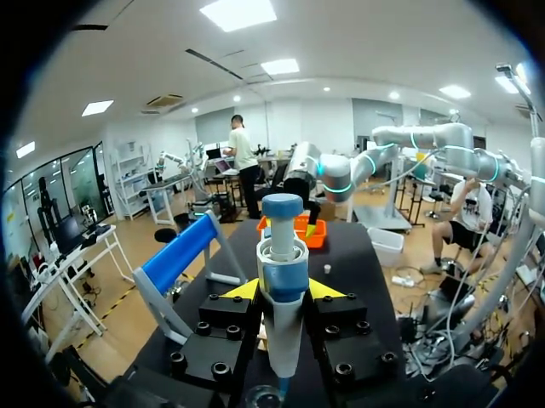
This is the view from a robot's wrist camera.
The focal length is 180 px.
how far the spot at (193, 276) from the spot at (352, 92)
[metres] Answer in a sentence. A string stretched from the spot at (193, 276) to the spot at (352, 92) would measure 5.2 m.
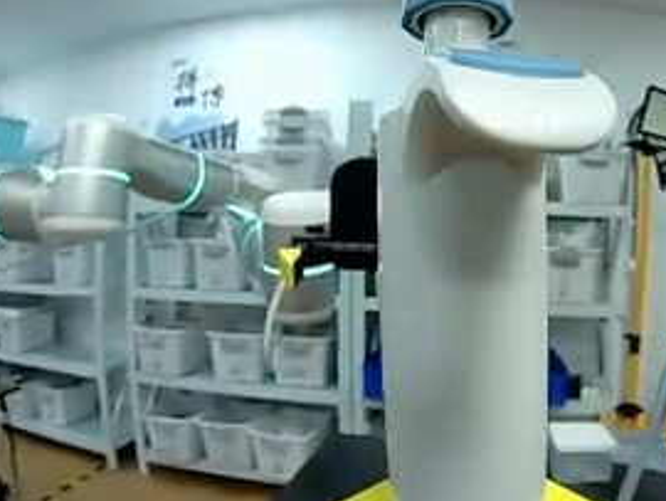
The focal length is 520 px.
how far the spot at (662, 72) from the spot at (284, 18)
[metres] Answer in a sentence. A string stretched from the spot at (662, 72) to the spot at (284, 18) would measure 2.2 m.
